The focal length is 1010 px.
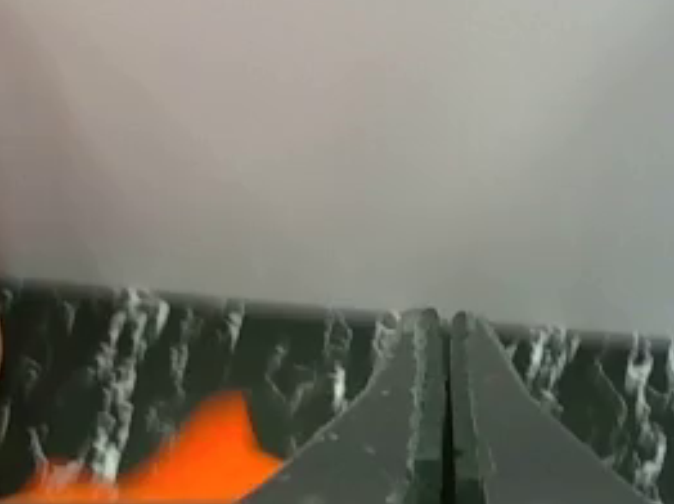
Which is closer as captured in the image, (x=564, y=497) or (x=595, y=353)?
(x=564, y=497)

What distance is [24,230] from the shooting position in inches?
34.32

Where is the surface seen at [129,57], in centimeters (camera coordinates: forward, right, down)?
(74.3, -14.8, -14.1)

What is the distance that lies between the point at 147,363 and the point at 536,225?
335mm

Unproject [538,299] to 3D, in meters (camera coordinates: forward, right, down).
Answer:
(0.861, 0.175, 0.041)

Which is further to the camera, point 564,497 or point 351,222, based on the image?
point 351,222

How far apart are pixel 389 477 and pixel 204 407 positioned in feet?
2.440

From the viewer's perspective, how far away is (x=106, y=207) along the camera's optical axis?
0.845m

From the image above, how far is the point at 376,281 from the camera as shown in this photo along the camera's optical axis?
86.7 centimetres

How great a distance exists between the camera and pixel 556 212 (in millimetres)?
793

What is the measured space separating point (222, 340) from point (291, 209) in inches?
5.16

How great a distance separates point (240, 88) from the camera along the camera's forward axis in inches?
29.50

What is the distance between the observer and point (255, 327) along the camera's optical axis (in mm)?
878

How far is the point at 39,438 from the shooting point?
792mm

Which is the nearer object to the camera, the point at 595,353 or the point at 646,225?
the point at 646,225

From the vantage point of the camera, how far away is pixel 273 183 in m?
0.808

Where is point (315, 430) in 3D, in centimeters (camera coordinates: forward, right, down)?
(80.0, -1.5, 13.9)

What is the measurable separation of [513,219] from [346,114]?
163 mm

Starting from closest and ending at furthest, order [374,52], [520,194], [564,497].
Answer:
[564,497]
[374,52]
[520,194]

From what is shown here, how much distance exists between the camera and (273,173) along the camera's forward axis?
802 millimetres

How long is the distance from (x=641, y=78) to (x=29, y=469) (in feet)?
1.734

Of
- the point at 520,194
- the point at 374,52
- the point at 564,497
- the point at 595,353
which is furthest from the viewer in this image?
the point at 595,353

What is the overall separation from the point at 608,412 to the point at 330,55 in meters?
0.368
